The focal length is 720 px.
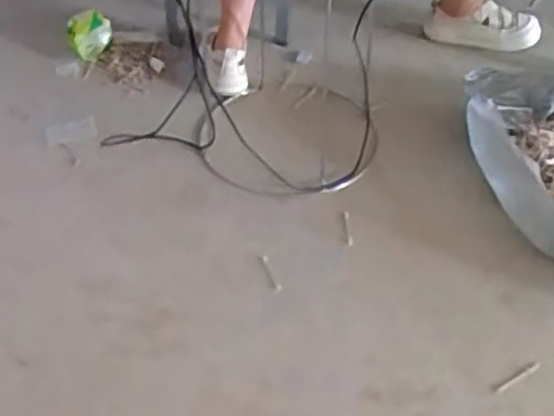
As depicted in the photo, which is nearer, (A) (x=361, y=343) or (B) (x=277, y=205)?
(A) (x=361, y=343)

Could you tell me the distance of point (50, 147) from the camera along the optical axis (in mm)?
1383

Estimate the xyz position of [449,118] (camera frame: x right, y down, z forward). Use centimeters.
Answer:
(34.0, -17.7, 143.7)

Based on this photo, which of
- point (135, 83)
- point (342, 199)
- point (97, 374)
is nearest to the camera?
point (97, 374)

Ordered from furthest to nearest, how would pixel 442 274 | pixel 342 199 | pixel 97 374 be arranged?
pixel 342 199, pixel 442 274, pixel 97 374

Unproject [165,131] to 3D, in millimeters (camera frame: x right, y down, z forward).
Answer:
(-222, -151, 1426)

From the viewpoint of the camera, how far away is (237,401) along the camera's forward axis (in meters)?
1.042

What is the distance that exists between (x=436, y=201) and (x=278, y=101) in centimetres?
40.8

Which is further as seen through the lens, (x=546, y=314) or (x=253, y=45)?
(x=253, y=45)

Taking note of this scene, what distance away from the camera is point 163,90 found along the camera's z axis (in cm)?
151.6

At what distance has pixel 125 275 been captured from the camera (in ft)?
4.010

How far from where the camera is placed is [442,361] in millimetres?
1064

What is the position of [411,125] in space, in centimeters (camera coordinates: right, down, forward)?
(26.8, -16.6, 144.8)

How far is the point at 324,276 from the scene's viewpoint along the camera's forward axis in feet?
3.823

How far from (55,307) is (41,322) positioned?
30mm

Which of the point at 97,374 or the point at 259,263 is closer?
the point at 97,374

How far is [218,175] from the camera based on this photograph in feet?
4.426

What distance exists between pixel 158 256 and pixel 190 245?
5.9 cm

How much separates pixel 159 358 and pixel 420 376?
0.371 metres

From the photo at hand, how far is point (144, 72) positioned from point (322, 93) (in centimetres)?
39.8

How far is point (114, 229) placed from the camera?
1.282 m

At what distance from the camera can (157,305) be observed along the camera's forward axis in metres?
1.138

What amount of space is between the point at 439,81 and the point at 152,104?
1.980ft
